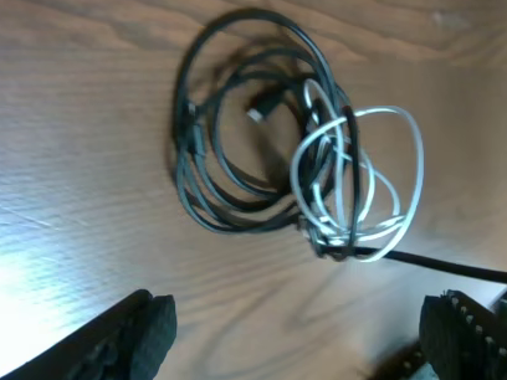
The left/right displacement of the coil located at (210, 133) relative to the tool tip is 5cm to the left.
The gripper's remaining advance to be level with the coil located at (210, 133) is 16cm.
